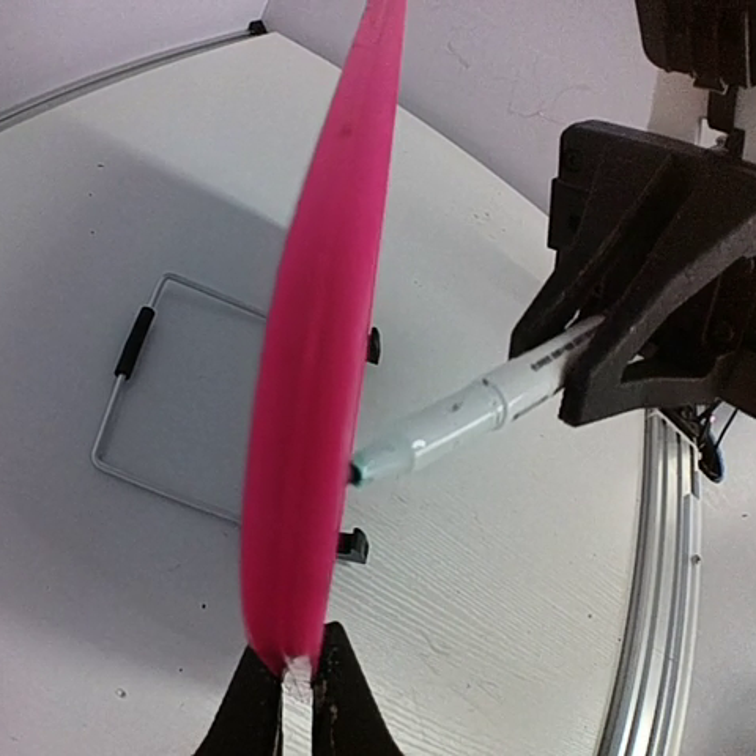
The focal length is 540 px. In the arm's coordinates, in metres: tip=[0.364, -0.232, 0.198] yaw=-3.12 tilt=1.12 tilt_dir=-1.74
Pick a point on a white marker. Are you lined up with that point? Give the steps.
White marker: at (517, 386)
Spot straight below the gripper: (167, 680)
Error right in the picture: about 0.022 m
Error up in the picture: about 0.035 m
Picture right, in the arm's axes = (cos(yaw), sin(yaw)) = (cos(-3.12), sin(-3.12)) = (-1.000, -0.022)
Picture up, in the arm's axes = (-sin(yaw), cos(yaw)) = (0.022, -1.000)
Move = error right * picture right + error up * picture up = 0.022 * (-1.000, -0.022) + 0.035 * (0.022, -1.000) = (-0.021, -0.035) m
New position = tip + move = (0.364, -0.232) + (-0.021, -0.035) = (0.343, -0.267) m
Length of the move = sqrt((-0.021)^2 + (-0.035)^2) = 0.041 m
Lined up (within 0.02 m)? 0.041 >= 0.02, so no
